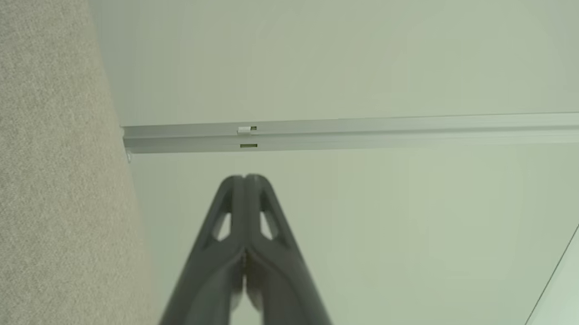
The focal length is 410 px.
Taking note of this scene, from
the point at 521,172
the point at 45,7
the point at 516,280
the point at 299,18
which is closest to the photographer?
the point at 45,7

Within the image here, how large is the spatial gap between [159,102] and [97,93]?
17.31 inches

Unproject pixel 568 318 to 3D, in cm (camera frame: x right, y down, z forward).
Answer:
(71.0, 40.1, 111.2)

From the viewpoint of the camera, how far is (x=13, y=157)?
0.203m

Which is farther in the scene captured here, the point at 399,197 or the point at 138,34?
the point at 399,197

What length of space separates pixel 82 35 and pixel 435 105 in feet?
2.006

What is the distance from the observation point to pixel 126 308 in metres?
0.367

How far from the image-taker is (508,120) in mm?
769

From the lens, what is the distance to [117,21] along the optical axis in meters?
0.650

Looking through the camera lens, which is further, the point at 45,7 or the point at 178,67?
the point at 178,67

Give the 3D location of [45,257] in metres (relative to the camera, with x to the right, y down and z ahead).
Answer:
(-0.149, 0.059, 0.231)

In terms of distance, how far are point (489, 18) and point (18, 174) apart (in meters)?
0.676

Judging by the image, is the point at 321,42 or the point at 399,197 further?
the point at 399,197

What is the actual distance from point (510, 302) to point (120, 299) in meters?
1.041

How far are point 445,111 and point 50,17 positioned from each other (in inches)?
26.19

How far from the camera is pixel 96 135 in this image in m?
0.318

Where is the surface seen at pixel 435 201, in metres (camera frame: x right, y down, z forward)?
(0.300, 0.082, 0.890)

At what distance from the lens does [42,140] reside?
9.16 inches

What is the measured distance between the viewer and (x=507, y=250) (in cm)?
97.6

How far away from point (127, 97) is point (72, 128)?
50.2 centimetres

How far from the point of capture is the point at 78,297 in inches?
10.66

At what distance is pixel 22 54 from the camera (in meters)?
0.216

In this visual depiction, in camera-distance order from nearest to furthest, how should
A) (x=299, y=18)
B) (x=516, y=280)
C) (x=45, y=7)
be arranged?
(x=45, y=7), (x=299, y=18), (x=516, y=280)
